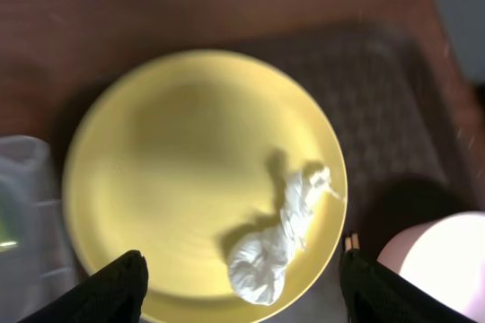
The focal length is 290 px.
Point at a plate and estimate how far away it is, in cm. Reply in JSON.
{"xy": [196, 134], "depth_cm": 21.4}
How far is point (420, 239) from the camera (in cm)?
17.9
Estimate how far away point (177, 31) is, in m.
0.230
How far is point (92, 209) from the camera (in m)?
0.188
